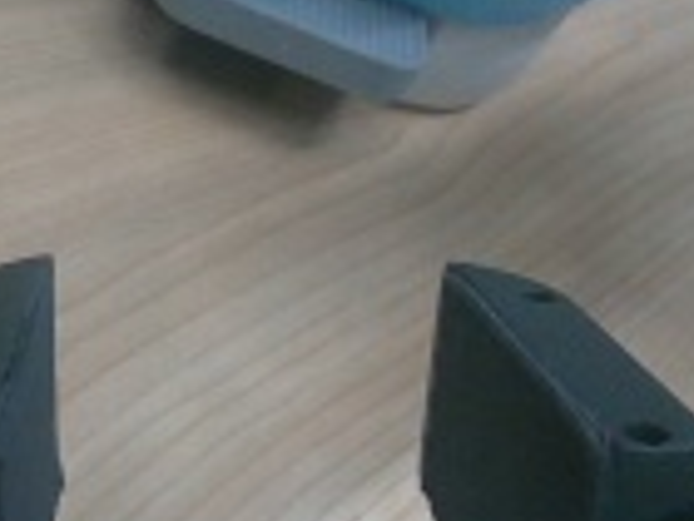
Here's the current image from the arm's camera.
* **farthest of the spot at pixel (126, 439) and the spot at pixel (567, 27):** spot at pixel (567, 27)
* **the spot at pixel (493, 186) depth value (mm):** 305
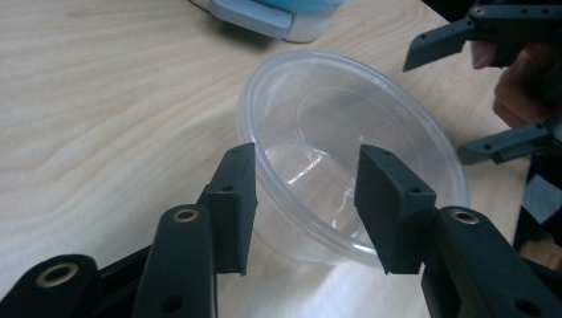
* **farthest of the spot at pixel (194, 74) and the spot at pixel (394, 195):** spot at pixel (194, 74)
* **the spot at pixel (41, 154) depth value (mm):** 145
